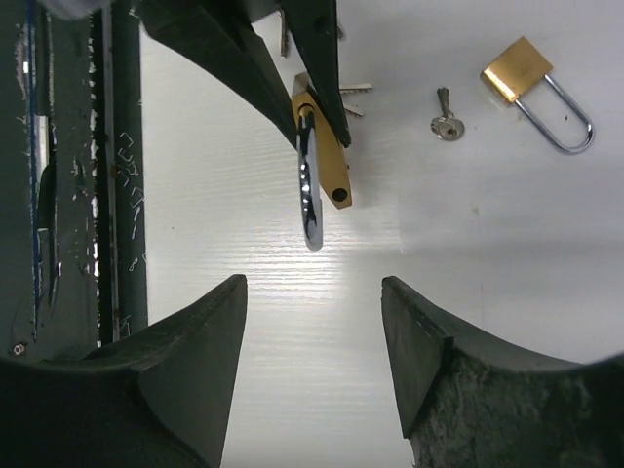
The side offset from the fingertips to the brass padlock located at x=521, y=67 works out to 117mm to the right.
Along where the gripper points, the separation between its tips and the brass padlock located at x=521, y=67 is 131mm.
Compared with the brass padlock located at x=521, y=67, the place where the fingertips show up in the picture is lower.
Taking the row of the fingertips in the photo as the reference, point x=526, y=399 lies below it.
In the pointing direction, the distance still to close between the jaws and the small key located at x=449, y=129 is 120mm.
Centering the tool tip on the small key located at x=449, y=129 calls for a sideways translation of 83mm to the right.
